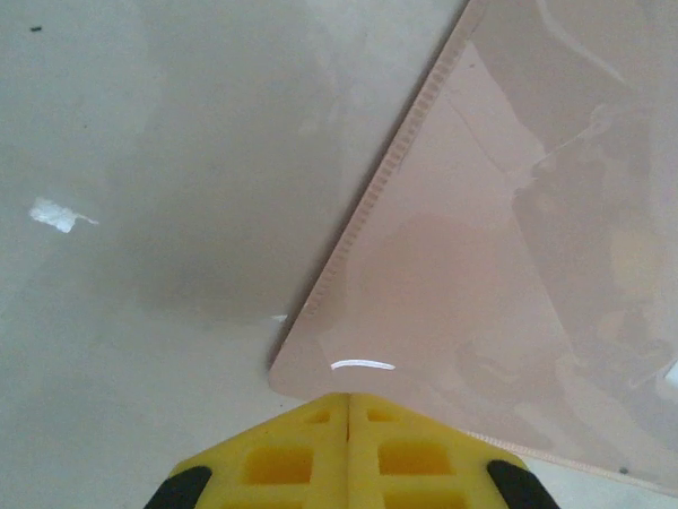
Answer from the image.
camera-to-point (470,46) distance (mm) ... 93
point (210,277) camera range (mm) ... 102
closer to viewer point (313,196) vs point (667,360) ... point (313,196)
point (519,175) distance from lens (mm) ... 108
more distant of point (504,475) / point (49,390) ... point (49,390)
